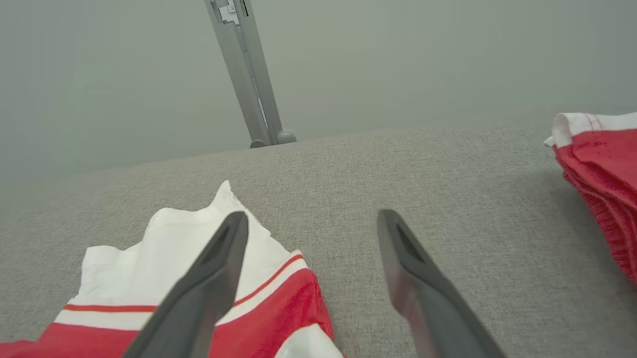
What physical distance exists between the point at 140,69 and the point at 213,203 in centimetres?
44.6

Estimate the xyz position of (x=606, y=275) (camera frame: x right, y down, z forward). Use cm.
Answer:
(15.1, 5.1, 17.1)

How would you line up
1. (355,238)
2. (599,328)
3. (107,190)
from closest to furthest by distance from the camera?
(599,328), (355,238), (107,190)

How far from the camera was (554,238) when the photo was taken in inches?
7.72

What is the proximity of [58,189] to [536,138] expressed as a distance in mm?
503

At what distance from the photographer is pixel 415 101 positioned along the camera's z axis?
0.608 meters

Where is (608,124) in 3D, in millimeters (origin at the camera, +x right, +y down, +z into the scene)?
(170, -32, 195)

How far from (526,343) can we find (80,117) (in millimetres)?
776

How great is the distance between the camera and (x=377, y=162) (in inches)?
11.64

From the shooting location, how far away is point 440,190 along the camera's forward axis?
0.812 ft

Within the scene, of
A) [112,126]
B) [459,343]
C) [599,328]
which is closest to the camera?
[459,343]

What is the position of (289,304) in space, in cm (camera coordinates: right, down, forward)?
(-1.5, 6.6, 16.6)

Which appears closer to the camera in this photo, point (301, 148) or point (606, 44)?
point (301, 148)

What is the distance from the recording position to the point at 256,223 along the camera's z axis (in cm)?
23.8

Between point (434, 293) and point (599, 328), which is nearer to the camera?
point (434, 293)

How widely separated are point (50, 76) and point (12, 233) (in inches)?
16.83

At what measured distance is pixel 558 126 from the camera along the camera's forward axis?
206mm

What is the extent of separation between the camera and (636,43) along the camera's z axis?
1.654 feet

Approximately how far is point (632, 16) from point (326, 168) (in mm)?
541

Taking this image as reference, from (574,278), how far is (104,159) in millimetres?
802

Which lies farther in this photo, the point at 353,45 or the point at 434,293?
the point at 353,45

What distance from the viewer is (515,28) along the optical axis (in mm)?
518

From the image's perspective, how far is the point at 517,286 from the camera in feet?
0.567
